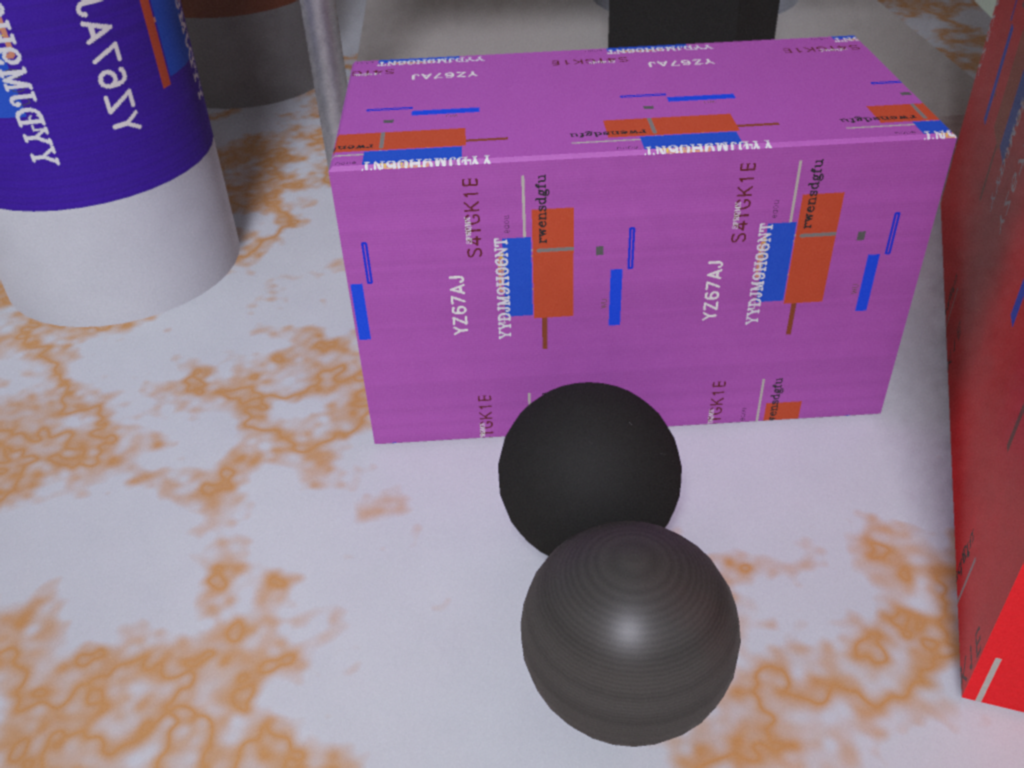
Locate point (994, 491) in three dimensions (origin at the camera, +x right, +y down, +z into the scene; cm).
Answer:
(9.4, 2.1, 18.4)

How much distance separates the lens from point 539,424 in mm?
193

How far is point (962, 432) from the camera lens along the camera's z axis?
0.737 ft

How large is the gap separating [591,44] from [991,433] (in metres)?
0.304

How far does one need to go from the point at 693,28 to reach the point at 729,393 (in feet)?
0.675

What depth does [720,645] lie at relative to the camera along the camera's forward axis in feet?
0.520

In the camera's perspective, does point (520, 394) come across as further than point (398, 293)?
Yes

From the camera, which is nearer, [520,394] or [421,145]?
[421,145]

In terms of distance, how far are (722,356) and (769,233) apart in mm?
35

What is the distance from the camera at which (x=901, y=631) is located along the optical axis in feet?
0.638

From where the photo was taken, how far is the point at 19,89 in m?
0.245

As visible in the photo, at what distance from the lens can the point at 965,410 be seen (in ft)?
0.741

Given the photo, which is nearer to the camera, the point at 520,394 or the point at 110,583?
the point at 110,583

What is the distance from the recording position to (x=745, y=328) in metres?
0.227

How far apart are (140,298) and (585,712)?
20.0 cm

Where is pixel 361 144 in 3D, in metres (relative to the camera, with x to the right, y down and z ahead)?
(-0.033, -0.052, 0.204)

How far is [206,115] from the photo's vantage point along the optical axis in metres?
0.295
